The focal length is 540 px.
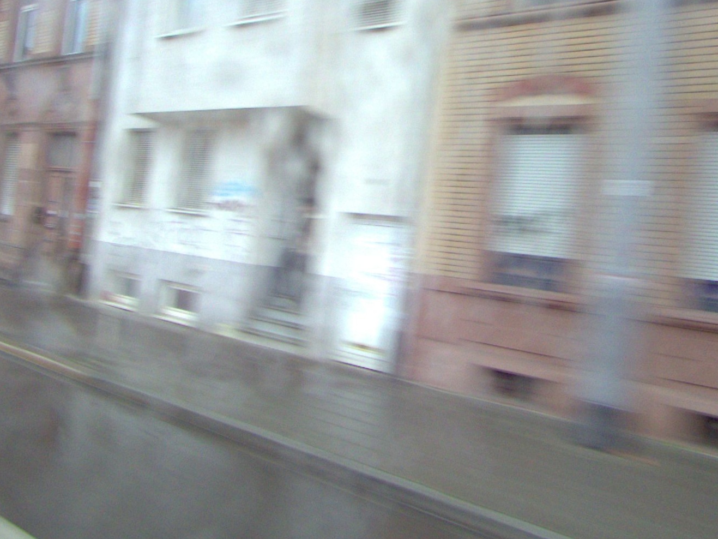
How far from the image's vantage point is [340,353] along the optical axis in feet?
25.6

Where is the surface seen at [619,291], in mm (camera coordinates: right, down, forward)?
(2418, 193, 4889)

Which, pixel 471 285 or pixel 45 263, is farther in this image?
pixel 45 263

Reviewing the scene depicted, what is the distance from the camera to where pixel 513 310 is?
6.37m

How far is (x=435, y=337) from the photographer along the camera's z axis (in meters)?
6.92

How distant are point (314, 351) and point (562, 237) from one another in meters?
3.80

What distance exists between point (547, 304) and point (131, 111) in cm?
766

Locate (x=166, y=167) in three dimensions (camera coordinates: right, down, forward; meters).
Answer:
(-3.50, -1.79, 9.95)

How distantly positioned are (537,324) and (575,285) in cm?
61

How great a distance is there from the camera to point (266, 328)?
8668 mm

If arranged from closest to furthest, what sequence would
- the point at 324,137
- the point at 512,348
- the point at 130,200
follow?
1. the point at 512,348
2. the point at 324,137
3. the point at 130,200

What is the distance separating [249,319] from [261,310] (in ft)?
0.88

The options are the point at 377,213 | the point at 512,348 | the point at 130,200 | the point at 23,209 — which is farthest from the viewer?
the point at 23,209

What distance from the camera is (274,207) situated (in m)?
9.00

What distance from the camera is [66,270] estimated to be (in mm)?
11139

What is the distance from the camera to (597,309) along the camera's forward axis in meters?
5.04

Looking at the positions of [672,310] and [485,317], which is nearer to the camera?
[672,310]

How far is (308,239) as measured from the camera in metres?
8.57

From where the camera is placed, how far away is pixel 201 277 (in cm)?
925

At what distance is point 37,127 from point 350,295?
29.9ft

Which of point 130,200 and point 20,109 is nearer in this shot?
point 130,200

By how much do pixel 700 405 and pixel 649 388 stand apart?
0.47 meters

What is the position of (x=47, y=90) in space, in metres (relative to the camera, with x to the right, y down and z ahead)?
(-6.95, -3.85, 12.37)
